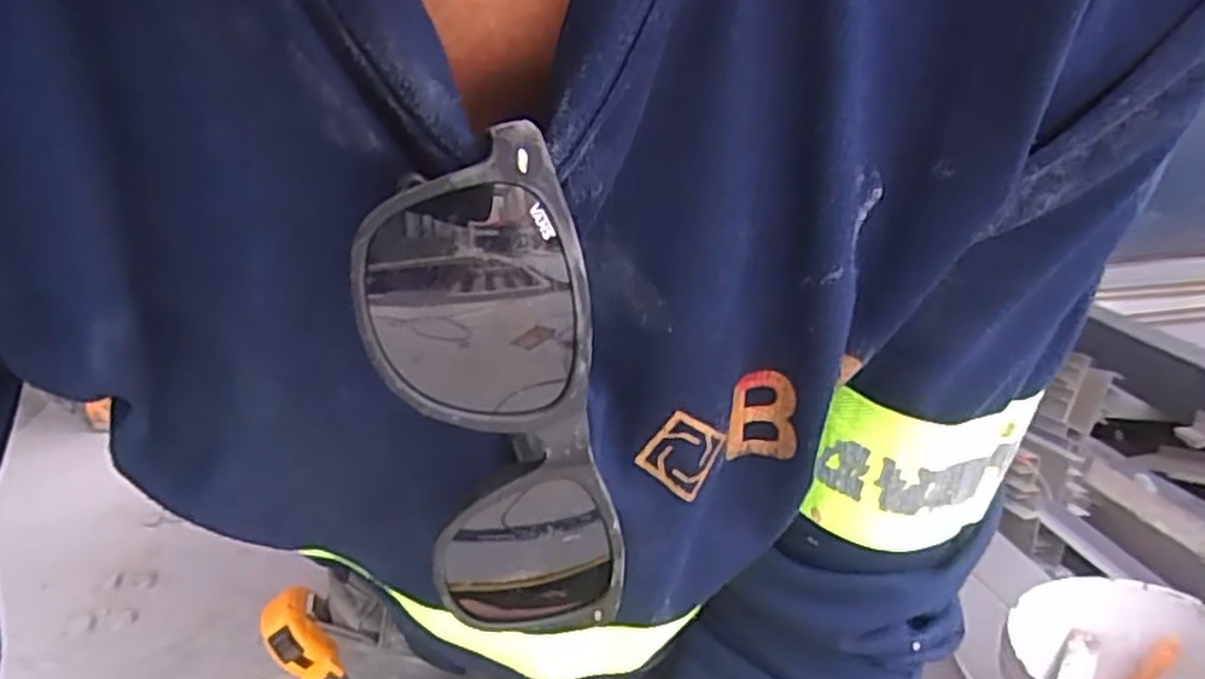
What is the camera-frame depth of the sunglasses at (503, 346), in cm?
19.1
